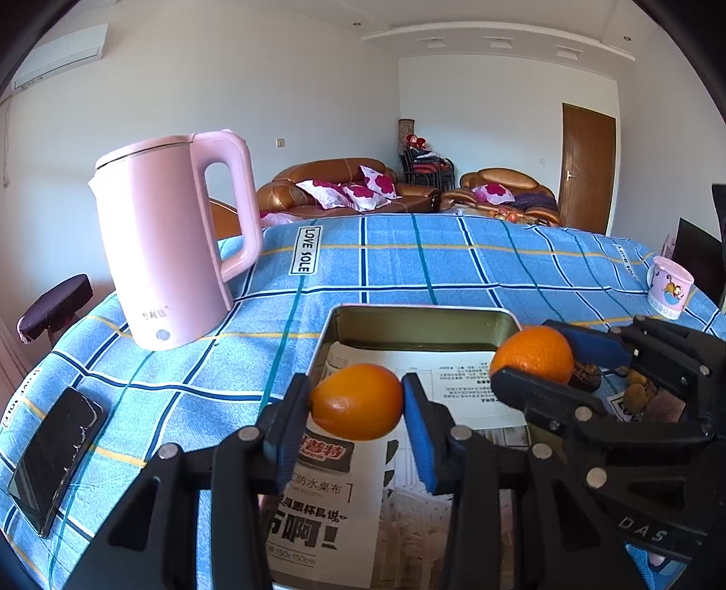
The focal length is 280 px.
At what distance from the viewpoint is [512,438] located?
15.1 centimetres

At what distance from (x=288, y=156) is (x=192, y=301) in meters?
2.693

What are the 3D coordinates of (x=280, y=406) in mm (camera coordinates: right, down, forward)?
(-26, 33, 90)

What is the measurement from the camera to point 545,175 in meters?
2.936

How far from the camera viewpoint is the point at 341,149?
116.12 inches

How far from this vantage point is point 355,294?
0.313 meters

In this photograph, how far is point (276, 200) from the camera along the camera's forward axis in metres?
2.120

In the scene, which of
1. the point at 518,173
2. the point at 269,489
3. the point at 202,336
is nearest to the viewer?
the point at 269,489

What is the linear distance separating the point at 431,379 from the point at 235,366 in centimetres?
16.5

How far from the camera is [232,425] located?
17.3cm

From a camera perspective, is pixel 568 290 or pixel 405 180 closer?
pixel 568 290

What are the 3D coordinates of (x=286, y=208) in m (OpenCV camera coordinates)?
(-0.564, -0.843, 2.129)

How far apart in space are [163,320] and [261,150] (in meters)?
2.516

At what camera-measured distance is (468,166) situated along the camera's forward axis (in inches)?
139.00

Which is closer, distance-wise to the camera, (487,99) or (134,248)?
(134,248)

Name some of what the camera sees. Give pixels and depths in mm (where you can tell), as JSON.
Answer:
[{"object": "pink kettle", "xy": [168, 245], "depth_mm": 218}, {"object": "open metal tin", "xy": [421, 313], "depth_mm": 216}, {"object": "small smooth orange", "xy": [356, 402], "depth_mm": 101}, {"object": "dark phone", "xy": [55, 459]}, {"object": "mug", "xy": [669, 286]}]

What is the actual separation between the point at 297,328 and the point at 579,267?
443 millimetres

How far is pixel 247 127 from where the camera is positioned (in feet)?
6.374
